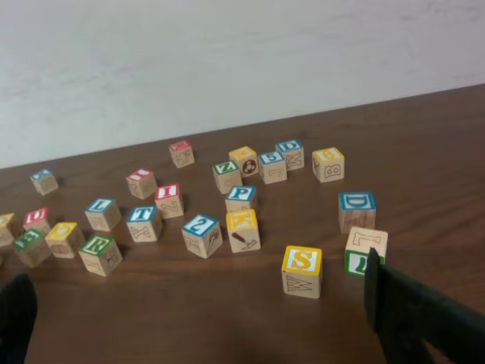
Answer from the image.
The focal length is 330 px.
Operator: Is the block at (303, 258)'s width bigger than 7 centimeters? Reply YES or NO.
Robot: NO
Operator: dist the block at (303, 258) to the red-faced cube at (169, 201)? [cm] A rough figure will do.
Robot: It comes to 18 centimeters.
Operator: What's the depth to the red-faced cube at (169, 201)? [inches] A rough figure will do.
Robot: Depth: 16 inches.
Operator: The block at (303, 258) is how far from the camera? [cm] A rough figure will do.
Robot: About 28 centimeters.
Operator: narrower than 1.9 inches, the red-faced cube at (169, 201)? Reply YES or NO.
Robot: YES
